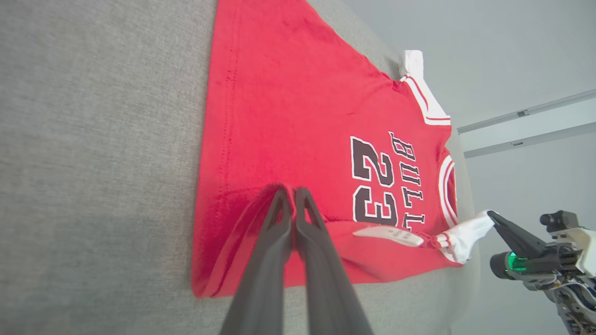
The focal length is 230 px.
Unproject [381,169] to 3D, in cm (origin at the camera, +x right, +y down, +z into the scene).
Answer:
(8.9, -0.9, 24.4)

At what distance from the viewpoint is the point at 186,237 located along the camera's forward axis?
0.377 feet

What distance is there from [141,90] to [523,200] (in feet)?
3.76

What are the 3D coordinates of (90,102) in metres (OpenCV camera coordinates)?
(-0.090, -0.033, 0.096)

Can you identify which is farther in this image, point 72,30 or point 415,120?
point 415,120

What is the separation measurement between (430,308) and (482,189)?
849 mm

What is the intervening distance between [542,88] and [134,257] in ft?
4.04

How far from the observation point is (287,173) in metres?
0.16

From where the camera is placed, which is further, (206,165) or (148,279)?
(206,165)

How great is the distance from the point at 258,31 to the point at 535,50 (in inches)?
36.44

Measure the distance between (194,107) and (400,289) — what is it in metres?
0.27

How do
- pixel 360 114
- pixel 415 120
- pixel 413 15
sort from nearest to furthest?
pixel 360 114, pixel 415 120, pixel 413 15

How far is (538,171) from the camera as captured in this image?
0.80 m

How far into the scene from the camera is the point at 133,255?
100mm

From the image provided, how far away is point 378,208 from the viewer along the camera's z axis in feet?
0.75

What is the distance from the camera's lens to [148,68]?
0.11 meters

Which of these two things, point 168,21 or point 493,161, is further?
point 493,161

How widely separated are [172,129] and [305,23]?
168 millimetres

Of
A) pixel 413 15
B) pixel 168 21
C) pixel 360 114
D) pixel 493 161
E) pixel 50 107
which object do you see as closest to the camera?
pixel 50 107

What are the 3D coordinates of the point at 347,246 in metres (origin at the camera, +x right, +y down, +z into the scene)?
(0.040, 0.055, 0.183)

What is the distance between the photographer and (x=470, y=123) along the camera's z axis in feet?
3.38

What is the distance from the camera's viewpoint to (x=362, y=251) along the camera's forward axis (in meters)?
0.20

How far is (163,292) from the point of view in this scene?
0.11 metres
